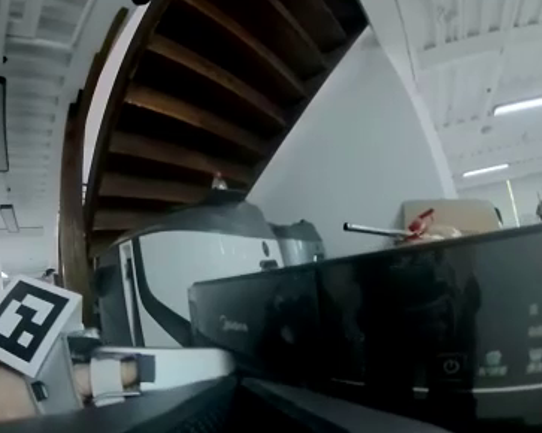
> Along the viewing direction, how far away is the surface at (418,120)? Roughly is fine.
1.45 meters
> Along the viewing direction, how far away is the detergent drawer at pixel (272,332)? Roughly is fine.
0.18 meters
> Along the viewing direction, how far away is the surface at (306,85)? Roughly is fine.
1.78 meters
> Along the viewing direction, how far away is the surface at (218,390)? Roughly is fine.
0.08 meters
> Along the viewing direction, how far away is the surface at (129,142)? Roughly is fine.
1.14 meters
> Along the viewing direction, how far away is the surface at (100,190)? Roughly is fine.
1.13 meters
